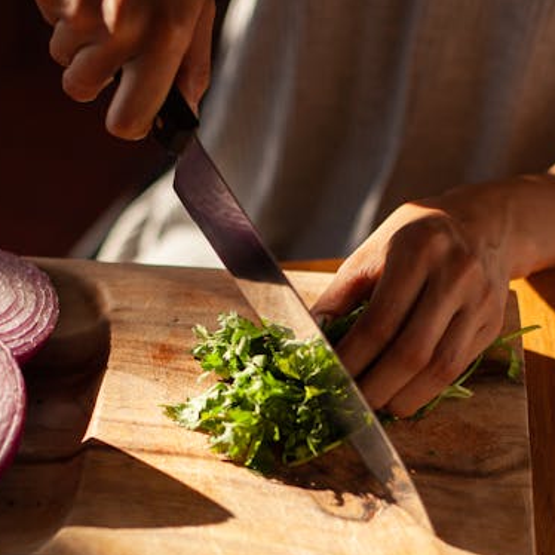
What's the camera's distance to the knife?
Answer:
75.9 centimeters
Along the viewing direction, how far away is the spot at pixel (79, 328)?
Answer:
80.8 centimeters
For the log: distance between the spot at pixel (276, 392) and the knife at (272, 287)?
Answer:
4.9 centimeters
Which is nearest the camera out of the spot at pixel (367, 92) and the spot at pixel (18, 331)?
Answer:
the spot at pixel (18, 331)
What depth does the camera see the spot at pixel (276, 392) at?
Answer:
74.7 centimeters
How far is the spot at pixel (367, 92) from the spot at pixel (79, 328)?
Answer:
26.0 centimeters
